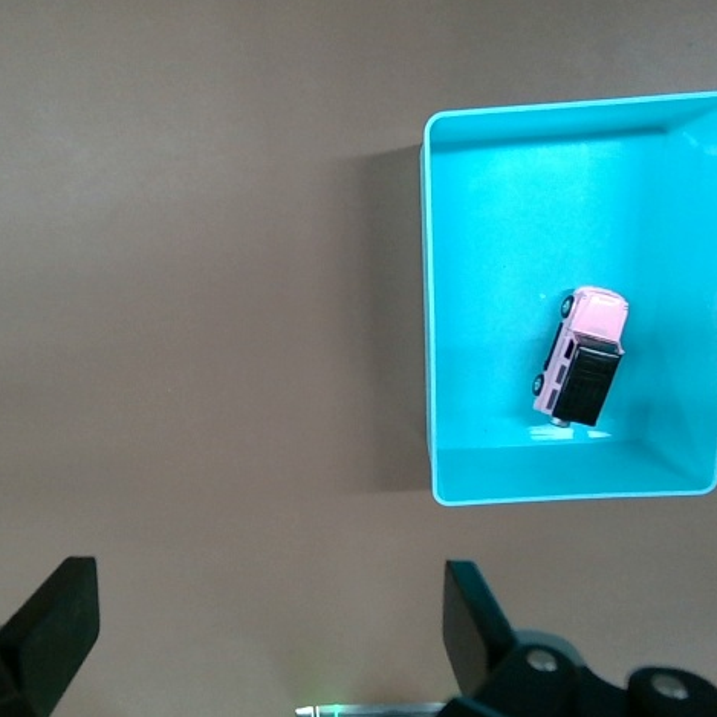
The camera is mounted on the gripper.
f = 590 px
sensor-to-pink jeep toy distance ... 496 mm
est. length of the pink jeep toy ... 120 mm
